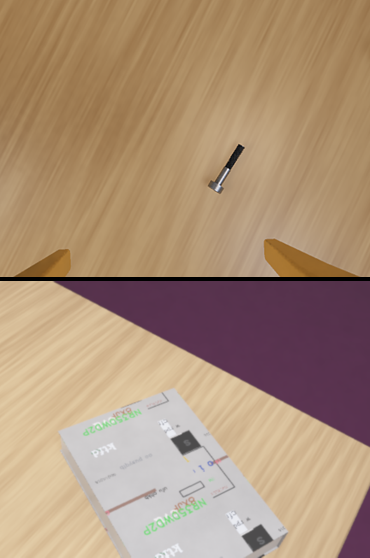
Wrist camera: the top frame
Give me the range from the camera to the bolt at (225, 170). Don't use digits.
two hundred forty-seven millimetres
Depth of the surface at (57, 25) from the viewer? Don't use digits.
two hundred fifty-one millimetres
Say the depth of the surface at (42, 27). Don't use digits.
two hundred forty-nine millimetres
How far off is the surface at (313, 248) from the bolt at (225, 170)? Don't use digits.
ninety-two millimetres
What is the depth value of the surface at (313, 248)? Don't use digits.
two hundred fifty-eight millimetres
The surface at (123, 55) — depth? Don't use digits.
two hundred fifty-four millimetres
